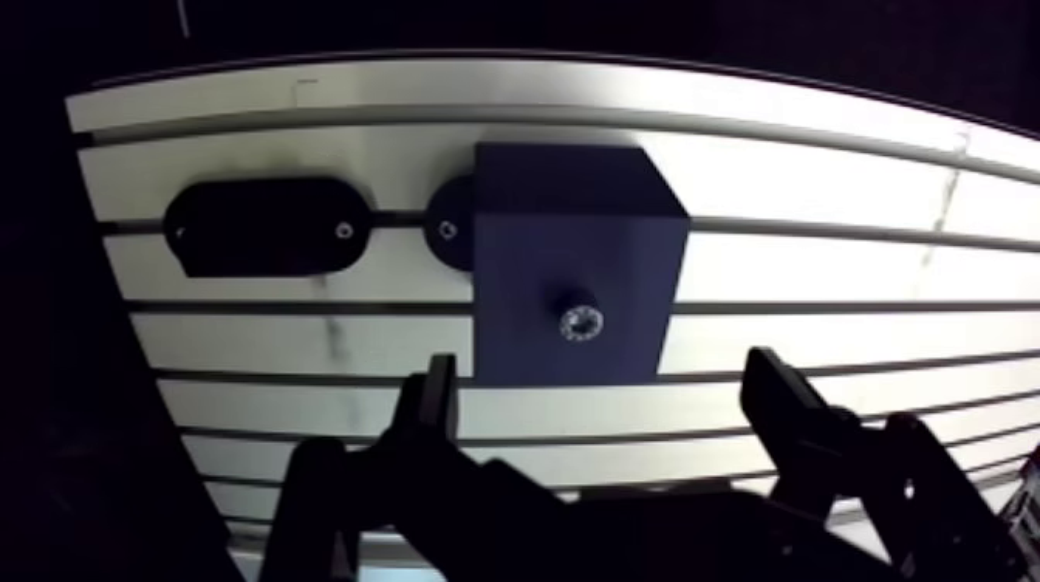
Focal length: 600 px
Wider than 3 centimetres? I mean the dark blue block at (x=582, y=220). (Y/N) Y
Is the dark blue block at (x=582, y=220) farther from the camera than the black oval holder at (x=273, y=226), or is it the other way around? Answer in a sentence. Of the dark blue block at (x=582, y=220) and the black oval holder at (x=273, y=226), the one with the larger depth is the black oval holder.
